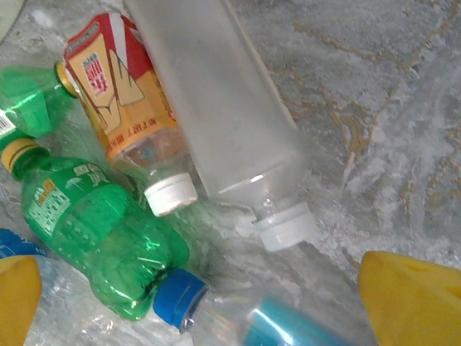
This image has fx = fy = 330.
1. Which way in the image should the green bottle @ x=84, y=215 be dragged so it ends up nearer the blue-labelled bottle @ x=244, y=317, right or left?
Right
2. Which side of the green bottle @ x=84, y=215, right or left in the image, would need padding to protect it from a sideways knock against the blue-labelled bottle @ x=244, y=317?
Right
